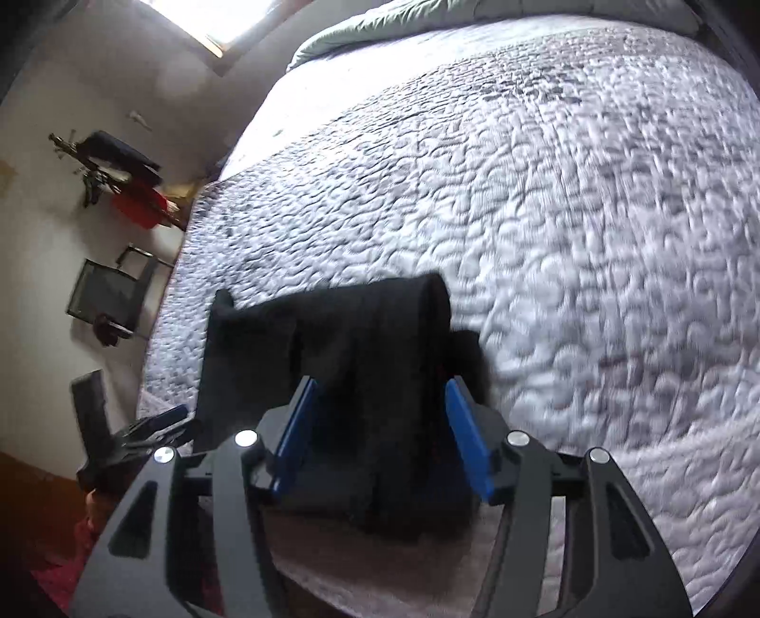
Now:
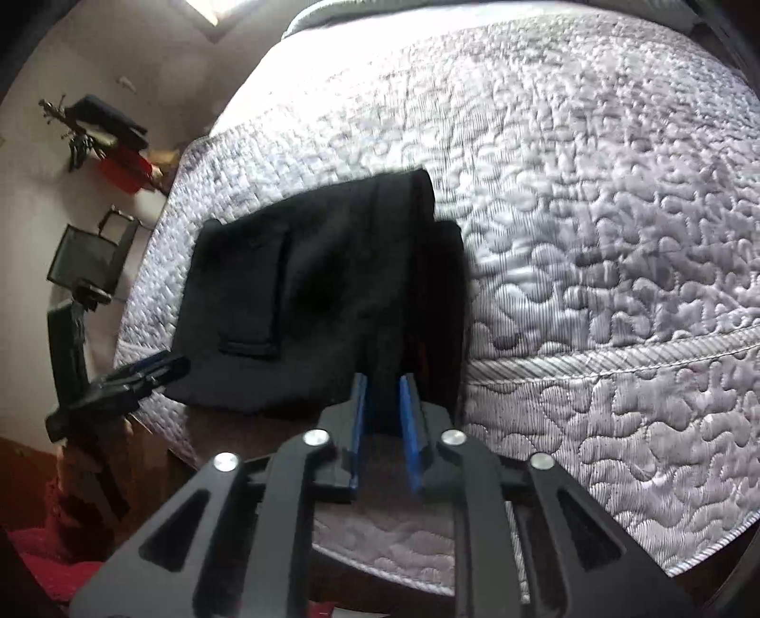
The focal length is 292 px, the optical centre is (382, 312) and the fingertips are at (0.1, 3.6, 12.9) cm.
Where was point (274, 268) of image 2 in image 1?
[287, 364]
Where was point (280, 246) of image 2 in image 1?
[290, 346]
